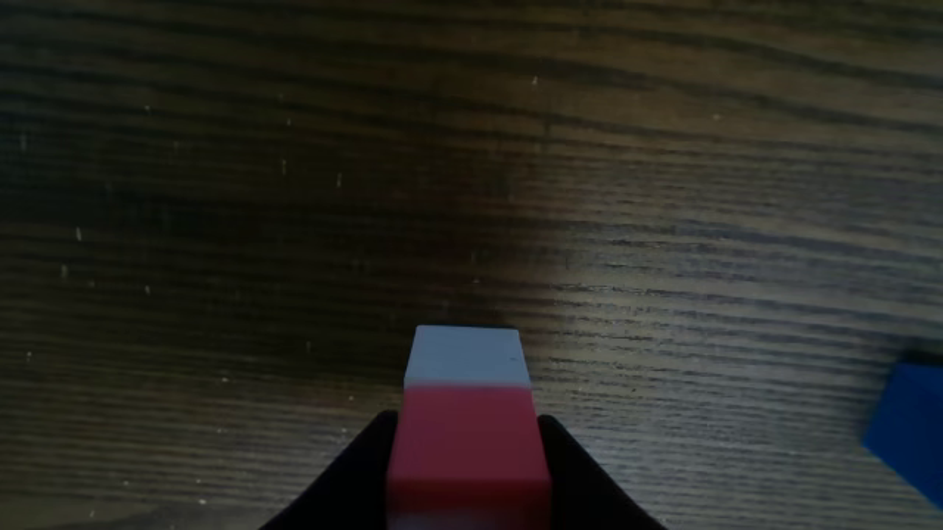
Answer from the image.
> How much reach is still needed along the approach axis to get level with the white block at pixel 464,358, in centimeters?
Around 1.3 centimetres to go.
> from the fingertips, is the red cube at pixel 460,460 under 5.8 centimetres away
yes
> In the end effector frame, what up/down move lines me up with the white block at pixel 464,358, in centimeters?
Looks like 1.1 centimetres up.
